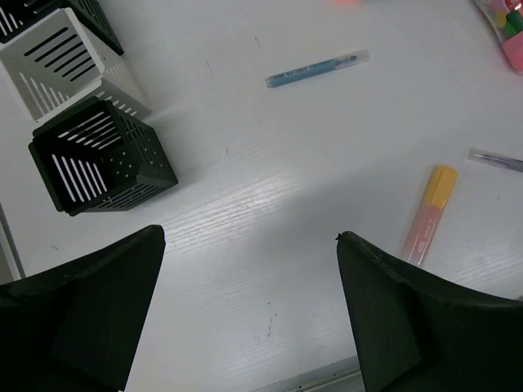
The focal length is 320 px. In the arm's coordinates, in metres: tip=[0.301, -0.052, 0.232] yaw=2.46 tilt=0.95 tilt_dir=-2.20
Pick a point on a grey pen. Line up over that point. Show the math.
Grey pen: pixel (494, 159)
Going straight down, the gripper lands at: (271, 225)
Offset right in the picture ≈ 0.245 m
Offset up in the picture ≈ 0.075 m
Picture right, in the arm's axes = (cos(yaw), sin(yaw)) = (cos(2.46), sin(2.46)) = (-0.777, 0.630)
Picture up, in the arm's axes = (-sin(yaw), cos(yaw)) = (-0.630, -0.777)
Move = offset right · picture right + offset up · picture up = 0.245 · (-0.777, 0.630) + 0.075 · (-0.630, -0.777) = (-0.238, 0.096) m
Target = tip + move = (0.301, -0.052) + (-0.238, 0.096) = (0.063, 0.044) m
Length of the move = √((-0.238)² + 0.096²) = 0.257 m
Lined up to begin with (within 0.02 m)? 0.257 ≥ 0.02, so no
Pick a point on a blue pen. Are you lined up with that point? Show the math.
Blue pen: pixel (360, 56)
Going straight down, the gripper lands at: (271, 225)
Offset right in the picture ≈ 0.101 m
Offset up in the picture ≈ 0.194 m
Picture right, in the arm's axes = (cos(yaw), sin(yaw)) = (cos(2.46), sin(2.46)) = (-0.777, 0.630)
Picture up, in the arm's axes = (-sin(yaw), cos(yaw)) = (-0.630, -0.777)
Move = offset right · picture right + offset up · picture up = 0.101 · (-0.777, 0.630) + 0.194 · (-0.630, -0.777) = (-0.201, -0.087) m
Target = tip + move = (0.301, -0.052) + (-0.201, -0.087) = (0.100, -0.139) m
Length of the move = √((-0.201)² + (-0.087)²) = 0.219 m
Lined up (within 0.02 m)? 0.219 ≥ 0.02, so no
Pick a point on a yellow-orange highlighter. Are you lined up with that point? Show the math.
Yellow-orange highlighter: pixel (444, 175)
Going straight down, the gripper lands at: (271, 225)
Offset right in the picture ≈ 0.187 m
Offset up in the picture ≈ 0.057 m
Picture right, in the arm's axes = (cos(yaw), sin(yaw)) = (cos(2.46), sin(2.46)) = (-0.777, 0.630)
Picture up, in the arm's axes = (-sin(yaw), cos(yaw)) = (-0.630, -0.777)
Move = offset right · picture right + offset up · picture up = 0.187 · (-0.777, 0.630) + 0.057 · (-0.630, -0.777) = (-0.181, 0.074) m
Target = tip + move = (0.301, -0.052) + (-0.181, 0.074) = (0.120, 0.022) m
Length of the move = √((-0.181)² + 0.074²) = 0.196 m
Lined up (within 0.02 m)? 0.196 ≥ 0.02, so no
